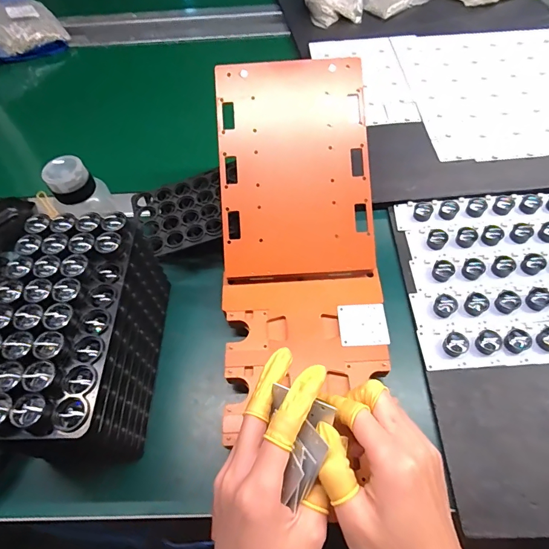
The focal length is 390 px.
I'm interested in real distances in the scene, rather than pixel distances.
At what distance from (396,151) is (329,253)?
231mm

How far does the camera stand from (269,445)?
237 mm

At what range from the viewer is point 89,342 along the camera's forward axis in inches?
12.11

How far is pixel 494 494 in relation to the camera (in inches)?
13.00

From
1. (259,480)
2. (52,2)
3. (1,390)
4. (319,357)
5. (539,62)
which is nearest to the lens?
(259,480)

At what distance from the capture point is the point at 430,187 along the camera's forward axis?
0.51 m

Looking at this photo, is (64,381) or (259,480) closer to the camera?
(259,480)

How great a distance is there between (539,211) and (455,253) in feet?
0.43

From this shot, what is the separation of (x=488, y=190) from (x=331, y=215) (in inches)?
9.40

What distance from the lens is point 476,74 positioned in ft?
2.01

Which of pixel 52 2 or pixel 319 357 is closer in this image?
pixel 319 357

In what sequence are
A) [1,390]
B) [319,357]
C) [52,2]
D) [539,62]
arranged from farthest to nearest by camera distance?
[52,2]
[539,62]
[319,357]
[1,390]

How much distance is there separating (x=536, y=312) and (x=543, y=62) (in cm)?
46.8

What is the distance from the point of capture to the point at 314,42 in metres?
0.67

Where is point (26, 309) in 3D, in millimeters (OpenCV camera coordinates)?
(-195, 27, 304)

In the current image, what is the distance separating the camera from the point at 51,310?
0.992ft

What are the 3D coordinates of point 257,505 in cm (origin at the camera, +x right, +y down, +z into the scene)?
(-1.0, 13.3, 22.2)

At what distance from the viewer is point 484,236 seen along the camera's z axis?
0.46 m

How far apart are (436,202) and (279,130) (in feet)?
0.74

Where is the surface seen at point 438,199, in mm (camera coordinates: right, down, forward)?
(212, -97, 497)

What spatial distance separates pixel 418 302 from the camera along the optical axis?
429 millimetres

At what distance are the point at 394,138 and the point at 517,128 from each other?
175mm

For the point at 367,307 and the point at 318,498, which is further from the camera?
the point at 367,307
